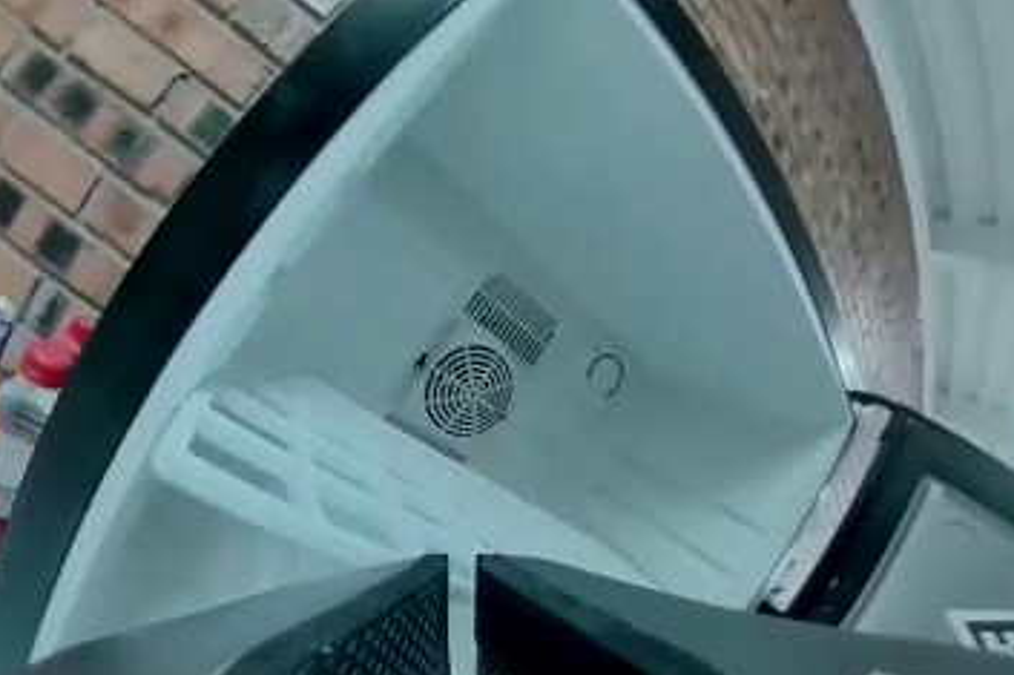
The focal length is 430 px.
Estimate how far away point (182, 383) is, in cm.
10.2
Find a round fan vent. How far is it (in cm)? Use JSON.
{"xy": [463, 392], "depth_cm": 35.7}
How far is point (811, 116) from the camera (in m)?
0.711
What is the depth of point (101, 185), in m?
0.328
